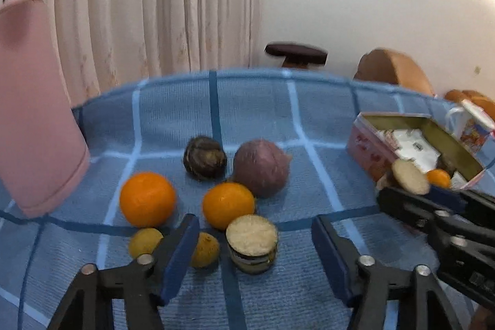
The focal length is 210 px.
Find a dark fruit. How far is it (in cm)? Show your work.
Pixel: (205, 159)
Edge pixels: (183, 157), (226, 157)
Apparent size = 226 - 183 = 43 px
Physical size ≈ 4.2 cm
Depth = focal length × physical size / apparent size = 210 × 4.2 / 43 = 20.5 cm
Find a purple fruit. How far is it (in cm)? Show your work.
Pixel: (260, 164)
Edge pixels: (237, 150), (285, 184)
Apparent size = √((285 - 237)² + (184 - 150)²) = 59 px
Physical size ≈ 4.7 cm
Depth = focal length × physical size / apparent size = 210 × 4.7 / 59 = 16.7 cm
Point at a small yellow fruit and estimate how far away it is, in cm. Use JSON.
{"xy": [146, 240], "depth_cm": 12.4}
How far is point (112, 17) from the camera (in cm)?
63.7
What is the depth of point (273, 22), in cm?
206.8
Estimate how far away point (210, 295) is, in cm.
11.8
